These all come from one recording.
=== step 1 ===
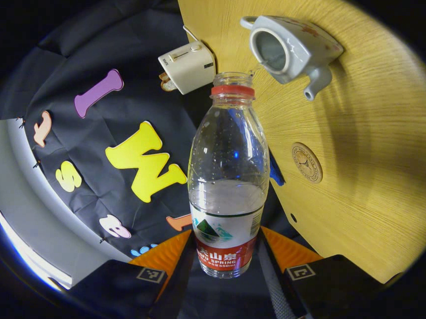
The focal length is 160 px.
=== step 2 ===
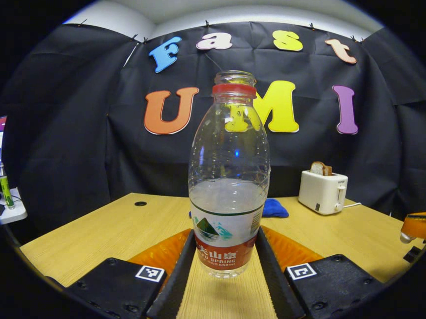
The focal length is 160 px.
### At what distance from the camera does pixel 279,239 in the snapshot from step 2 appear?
~10.8 cm

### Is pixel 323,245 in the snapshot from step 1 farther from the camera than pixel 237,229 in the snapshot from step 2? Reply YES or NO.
YES

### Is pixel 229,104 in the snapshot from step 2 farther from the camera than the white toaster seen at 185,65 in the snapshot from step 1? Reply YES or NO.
NO

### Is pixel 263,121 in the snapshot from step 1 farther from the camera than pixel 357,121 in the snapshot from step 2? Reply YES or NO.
NO

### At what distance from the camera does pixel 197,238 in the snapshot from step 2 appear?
~11.6 cm

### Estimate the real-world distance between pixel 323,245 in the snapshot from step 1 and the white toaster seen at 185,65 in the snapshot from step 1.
~77.6 cm

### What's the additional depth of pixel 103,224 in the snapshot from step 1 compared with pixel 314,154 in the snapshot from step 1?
~54.7 cm

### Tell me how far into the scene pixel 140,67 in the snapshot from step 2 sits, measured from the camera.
~77.9 cm

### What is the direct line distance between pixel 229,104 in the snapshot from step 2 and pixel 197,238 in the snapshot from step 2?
~11.9 cm

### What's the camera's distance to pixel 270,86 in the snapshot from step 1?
~27.1 cm

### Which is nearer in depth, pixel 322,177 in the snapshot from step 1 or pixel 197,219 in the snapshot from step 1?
Pixel 197,219 in the snapshot from step 1

